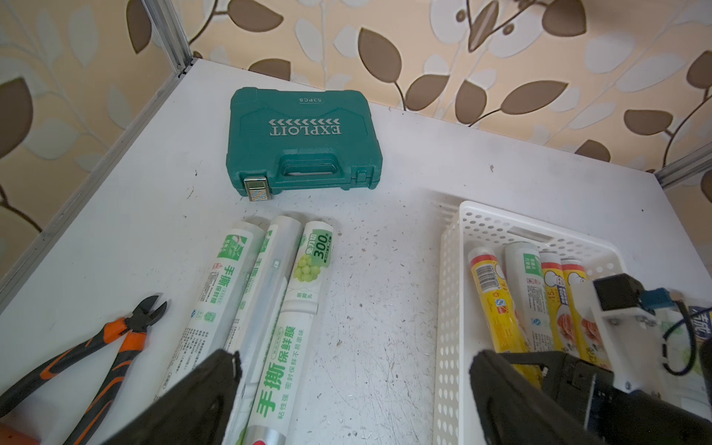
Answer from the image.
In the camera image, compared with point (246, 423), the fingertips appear higher.
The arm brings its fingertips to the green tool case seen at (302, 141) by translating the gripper 8.5cm to the left, 1.5cm up and 35.2cm forward.
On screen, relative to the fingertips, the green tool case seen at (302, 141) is higher.
